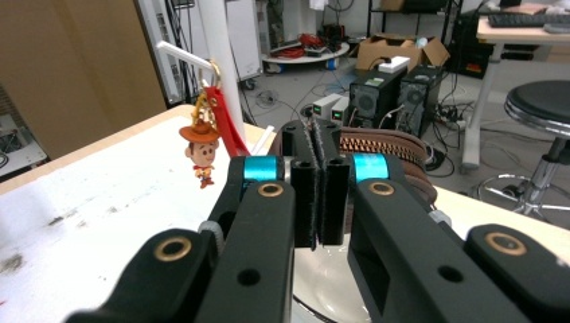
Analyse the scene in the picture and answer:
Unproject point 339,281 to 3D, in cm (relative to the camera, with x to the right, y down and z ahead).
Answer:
(4.9, 10.4, 25.4)

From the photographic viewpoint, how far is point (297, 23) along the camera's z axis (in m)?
2.839

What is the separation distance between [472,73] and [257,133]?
2.527 meters

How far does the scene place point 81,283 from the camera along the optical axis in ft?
0.980

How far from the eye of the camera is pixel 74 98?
1.561 metres

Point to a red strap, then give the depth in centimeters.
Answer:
(225, 124), 25.8 centimeters

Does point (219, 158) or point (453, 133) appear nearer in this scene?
point (219, 158)

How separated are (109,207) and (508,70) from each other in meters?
2.408

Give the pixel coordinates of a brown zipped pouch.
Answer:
(383, 151)

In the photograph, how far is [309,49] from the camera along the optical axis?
2758mm

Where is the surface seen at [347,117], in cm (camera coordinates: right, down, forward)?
(36.6, -25.6, 168.0)

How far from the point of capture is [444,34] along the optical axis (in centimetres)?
266.4

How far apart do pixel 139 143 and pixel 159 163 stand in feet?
0.319

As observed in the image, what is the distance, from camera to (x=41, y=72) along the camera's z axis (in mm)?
1427

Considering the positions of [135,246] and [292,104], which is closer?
[135,246]

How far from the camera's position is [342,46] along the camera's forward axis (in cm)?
296.7

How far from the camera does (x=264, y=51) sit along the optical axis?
2.764 m

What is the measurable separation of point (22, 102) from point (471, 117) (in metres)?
2.335

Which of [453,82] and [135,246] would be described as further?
[453,82]
